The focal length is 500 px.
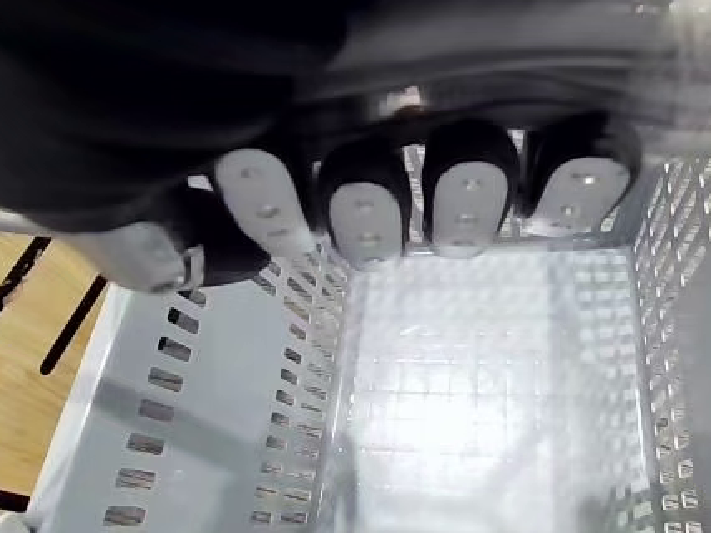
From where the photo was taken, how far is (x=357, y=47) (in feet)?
0.23

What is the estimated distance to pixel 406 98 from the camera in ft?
0.25

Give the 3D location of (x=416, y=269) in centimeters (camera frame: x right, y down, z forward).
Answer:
(4.8, 0.3, 39.1)

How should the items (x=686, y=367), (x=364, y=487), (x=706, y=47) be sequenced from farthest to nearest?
1. (x=364, y=487)
2. (x=686, y=367)
3. (x=706, y=47)

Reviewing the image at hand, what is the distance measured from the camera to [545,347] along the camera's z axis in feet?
1.11

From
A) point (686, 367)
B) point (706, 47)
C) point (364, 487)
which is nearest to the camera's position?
point (706, 47)

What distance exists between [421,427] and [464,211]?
0.28 meters

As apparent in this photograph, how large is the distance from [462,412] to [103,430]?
223 mm

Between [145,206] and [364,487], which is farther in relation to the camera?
[364,487]

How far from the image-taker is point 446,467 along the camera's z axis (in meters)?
0.32

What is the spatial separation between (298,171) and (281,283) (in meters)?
0.22

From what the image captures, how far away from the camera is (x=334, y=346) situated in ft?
1.21

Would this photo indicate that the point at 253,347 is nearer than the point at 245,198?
No

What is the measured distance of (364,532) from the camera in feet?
1.03

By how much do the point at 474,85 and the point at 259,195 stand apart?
38mm

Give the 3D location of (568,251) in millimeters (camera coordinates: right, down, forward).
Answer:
(156, -11, 361)

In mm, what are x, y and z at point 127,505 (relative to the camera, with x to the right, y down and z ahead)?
(-89, 94, 198)

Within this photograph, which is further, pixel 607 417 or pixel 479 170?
pixel 607 417

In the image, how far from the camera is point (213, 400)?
0.25 meters

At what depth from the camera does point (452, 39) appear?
2.62 inches

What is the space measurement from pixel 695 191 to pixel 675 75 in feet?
0.61

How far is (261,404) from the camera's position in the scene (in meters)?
0.28

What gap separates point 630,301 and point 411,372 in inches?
6.13
